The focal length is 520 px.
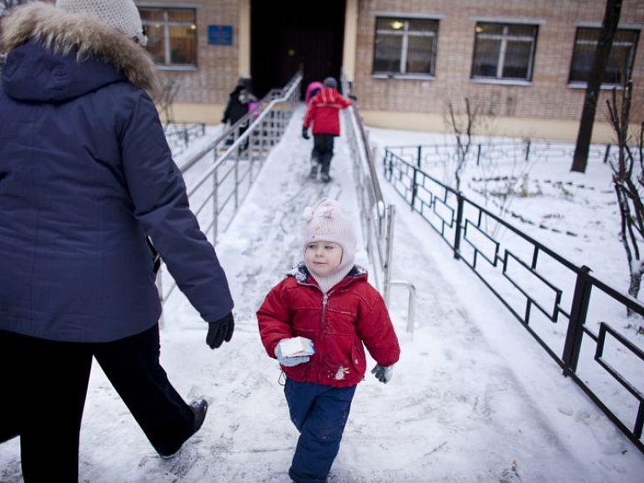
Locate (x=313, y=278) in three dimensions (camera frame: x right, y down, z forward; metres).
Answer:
(-0.03, 0.14, 1.91)

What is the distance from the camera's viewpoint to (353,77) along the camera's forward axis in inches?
576

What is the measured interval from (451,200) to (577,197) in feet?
9.17

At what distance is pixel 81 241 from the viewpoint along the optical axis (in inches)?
56.9

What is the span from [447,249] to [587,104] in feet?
27.2

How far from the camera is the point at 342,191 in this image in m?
6.77

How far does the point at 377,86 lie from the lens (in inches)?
608

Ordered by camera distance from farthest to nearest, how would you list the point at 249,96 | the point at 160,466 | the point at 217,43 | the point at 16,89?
the point at 217,43 → the point at 249,96 → the point at 160,466 → the point at 16,89

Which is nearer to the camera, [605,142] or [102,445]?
[102,445]

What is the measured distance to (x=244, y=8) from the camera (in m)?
13.9

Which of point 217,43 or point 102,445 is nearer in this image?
point 102,445

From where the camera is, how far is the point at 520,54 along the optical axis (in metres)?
15.5

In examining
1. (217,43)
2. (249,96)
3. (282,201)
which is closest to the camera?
(282,201)

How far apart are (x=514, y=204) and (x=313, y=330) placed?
7.81 m

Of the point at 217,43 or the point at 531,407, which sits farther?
the point at 217,43

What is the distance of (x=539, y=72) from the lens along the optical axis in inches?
606

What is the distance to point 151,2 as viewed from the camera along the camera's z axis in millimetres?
14406

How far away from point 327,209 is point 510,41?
15650 mm

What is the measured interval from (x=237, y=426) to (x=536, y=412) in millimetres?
1502

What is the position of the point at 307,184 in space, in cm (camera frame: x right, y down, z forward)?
(-19, -76, 703)

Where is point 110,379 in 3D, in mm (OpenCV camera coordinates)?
(-688, 448, 1706)

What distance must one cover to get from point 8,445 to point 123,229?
4.49 feet

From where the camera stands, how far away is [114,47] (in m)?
1.44
